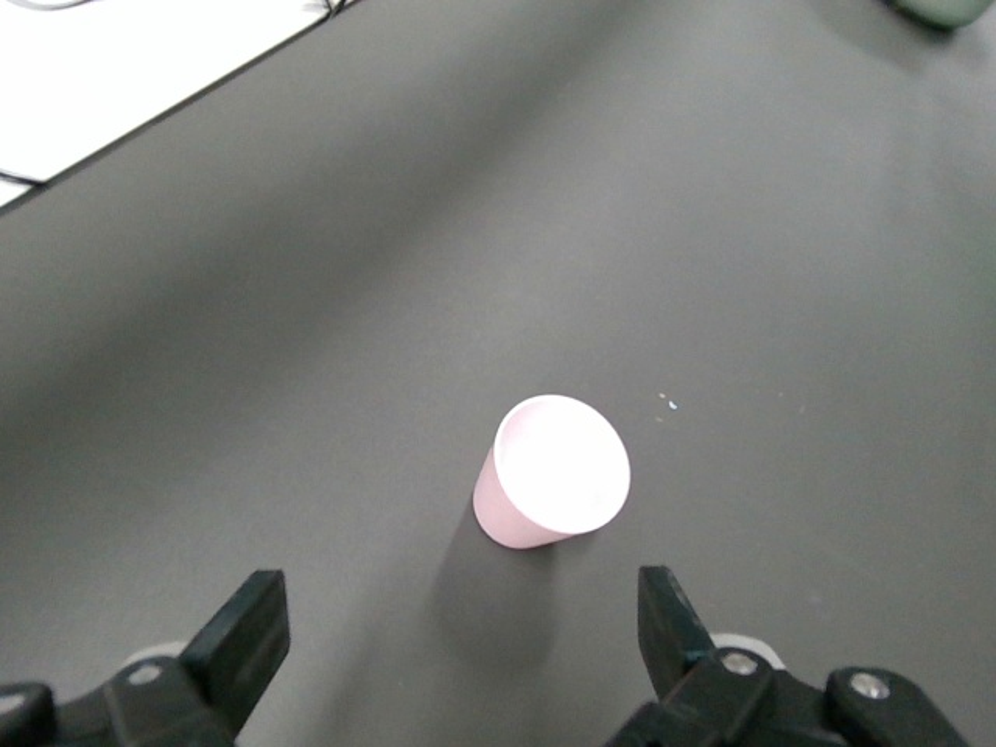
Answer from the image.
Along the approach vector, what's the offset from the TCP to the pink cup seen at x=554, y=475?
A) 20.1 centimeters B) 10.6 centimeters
A)
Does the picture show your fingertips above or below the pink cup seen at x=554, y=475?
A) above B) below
B)
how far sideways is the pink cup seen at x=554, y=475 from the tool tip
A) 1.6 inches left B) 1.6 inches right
B)
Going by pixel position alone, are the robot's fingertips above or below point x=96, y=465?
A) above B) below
B)
